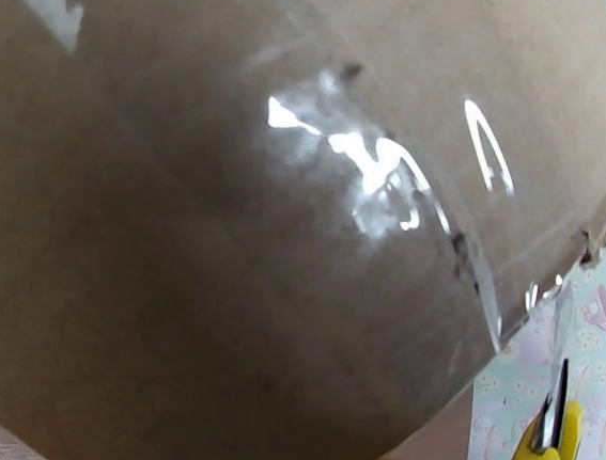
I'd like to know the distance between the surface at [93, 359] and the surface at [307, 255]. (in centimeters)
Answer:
Somewhere around 3.0 cm.
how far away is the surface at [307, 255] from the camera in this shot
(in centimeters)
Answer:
Somewhere near 5.6 cm.
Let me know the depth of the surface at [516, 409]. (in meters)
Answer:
The surface at [516, 409] sits about 0.580 m away.
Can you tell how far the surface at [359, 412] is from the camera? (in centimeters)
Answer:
6.6 cm from the camera.
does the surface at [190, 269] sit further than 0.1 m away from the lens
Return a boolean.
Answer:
False
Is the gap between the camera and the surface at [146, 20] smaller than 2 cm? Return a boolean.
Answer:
False
